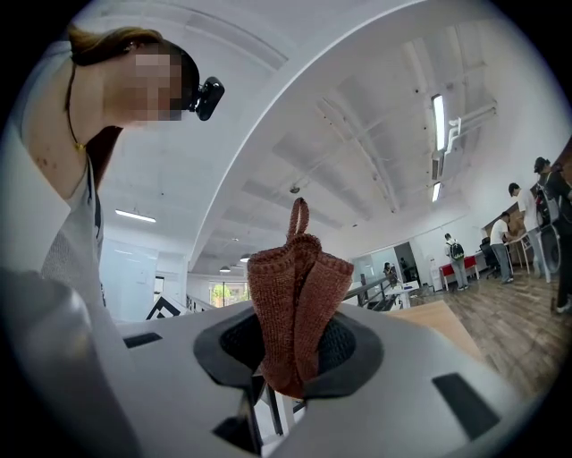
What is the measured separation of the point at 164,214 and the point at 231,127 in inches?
162.75

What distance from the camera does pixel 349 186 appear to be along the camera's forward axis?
3.60m

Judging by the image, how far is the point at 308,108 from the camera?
760 millimetres

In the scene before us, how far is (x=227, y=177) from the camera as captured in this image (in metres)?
1.29

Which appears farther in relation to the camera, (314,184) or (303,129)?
(314,184)

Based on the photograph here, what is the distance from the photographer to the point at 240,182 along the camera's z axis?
1.38 metres

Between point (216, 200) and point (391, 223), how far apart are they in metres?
6.61

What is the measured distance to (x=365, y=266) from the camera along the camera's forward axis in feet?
21.99

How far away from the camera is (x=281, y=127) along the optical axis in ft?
2.90

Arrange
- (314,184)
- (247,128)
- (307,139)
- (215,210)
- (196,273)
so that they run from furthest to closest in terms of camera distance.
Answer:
(196,273), (314,184), (307,139), (247,128), (215,210)

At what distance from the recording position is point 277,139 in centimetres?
98.1

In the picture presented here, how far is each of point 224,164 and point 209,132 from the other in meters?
0.78

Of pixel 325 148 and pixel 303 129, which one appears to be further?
pixel 325 148

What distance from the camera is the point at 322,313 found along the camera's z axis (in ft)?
0.34

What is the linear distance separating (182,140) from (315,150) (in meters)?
2.77

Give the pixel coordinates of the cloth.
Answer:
(296, 309)

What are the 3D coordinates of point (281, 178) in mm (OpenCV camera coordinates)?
(-216, -1376, 3368)

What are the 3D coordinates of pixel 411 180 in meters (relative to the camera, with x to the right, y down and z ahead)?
(3.789, -1.590, 3.193)
